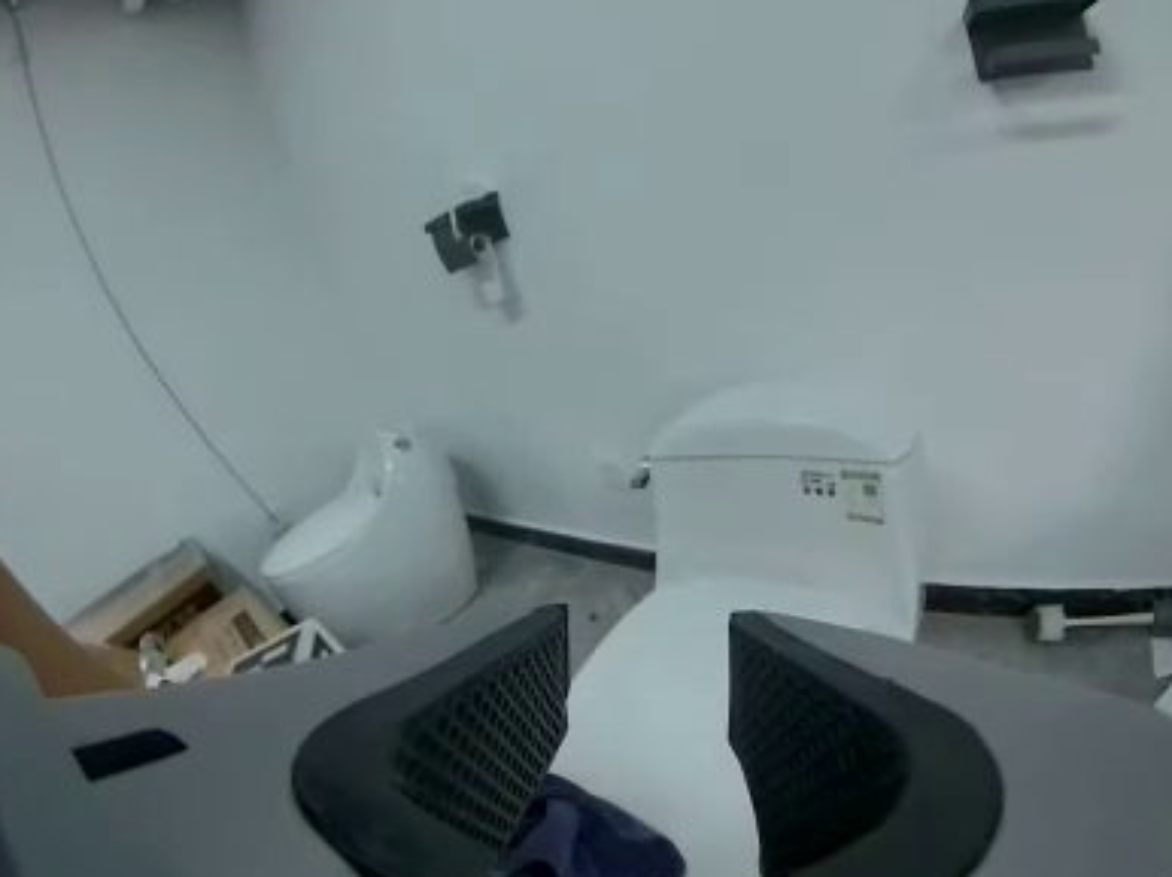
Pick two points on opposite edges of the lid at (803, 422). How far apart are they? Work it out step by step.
Physical span ≈ 29.6 cm
Opposite edges: (679, 421), (903, 424)
Apparent span = √((903 - 679)² + (424 - 421)²) = 224 px
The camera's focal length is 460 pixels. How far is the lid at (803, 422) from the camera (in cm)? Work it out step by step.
Distance = focal length × physical span / apparent span = 460 × 29.6 / 224 = 60.8 cm
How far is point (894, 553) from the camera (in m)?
0.501
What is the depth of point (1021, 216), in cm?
52.5
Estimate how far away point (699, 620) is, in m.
0.556
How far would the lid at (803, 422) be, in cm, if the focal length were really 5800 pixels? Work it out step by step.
Distance = focal length × physical span / apparent span = 5800 × 29.6 / 224 = 766.4 cm
